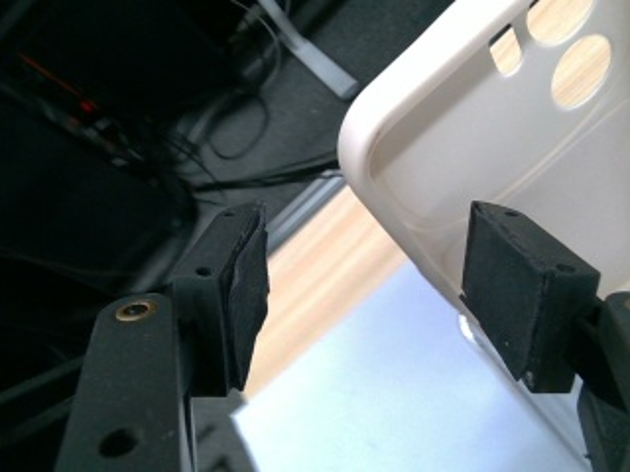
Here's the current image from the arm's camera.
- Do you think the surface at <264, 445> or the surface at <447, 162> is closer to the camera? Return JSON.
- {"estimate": "surface at <447, 162>"}
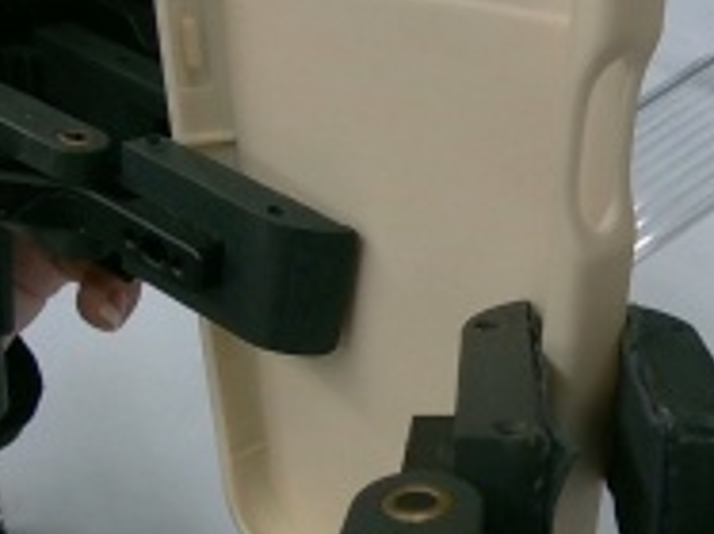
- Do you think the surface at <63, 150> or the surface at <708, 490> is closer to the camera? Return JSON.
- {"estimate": "surface at <708, 490>"}
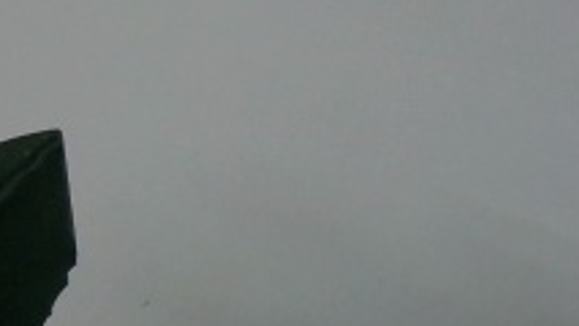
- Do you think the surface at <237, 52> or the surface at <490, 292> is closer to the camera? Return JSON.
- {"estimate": "surface at <490, 292>"}
